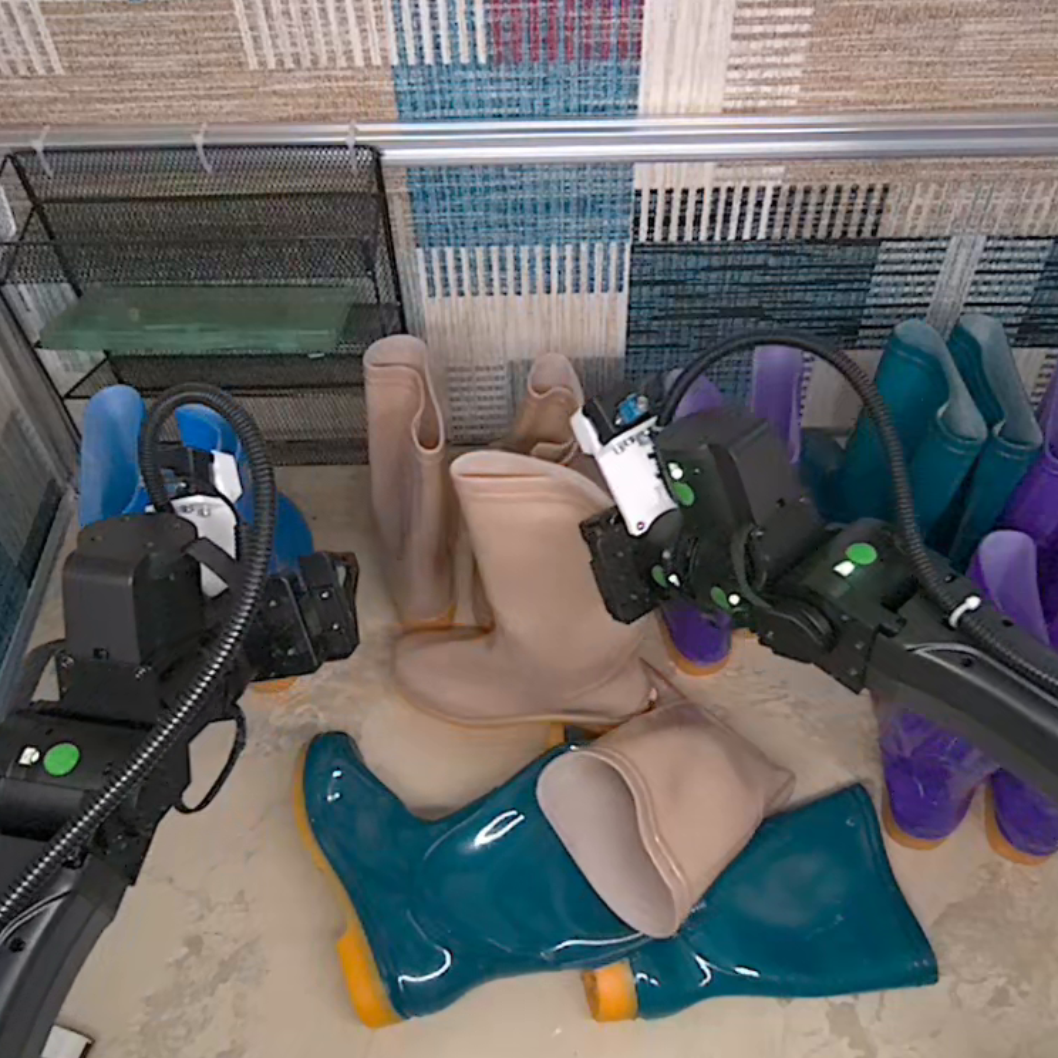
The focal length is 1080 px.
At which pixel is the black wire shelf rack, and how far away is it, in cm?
(272, 283), 111.2 cm
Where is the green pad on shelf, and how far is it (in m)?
(95, 319), 0.997 m
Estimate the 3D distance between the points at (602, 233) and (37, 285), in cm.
57.3
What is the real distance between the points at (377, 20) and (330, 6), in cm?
3.9
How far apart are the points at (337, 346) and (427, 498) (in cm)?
17.2
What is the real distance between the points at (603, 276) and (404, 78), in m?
0.28
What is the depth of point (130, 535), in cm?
53.4
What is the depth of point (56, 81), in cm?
92.1
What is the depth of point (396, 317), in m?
1.09
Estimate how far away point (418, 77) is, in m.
0.93
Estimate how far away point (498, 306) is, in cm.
113.0
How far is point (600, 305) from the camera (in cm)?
113.0
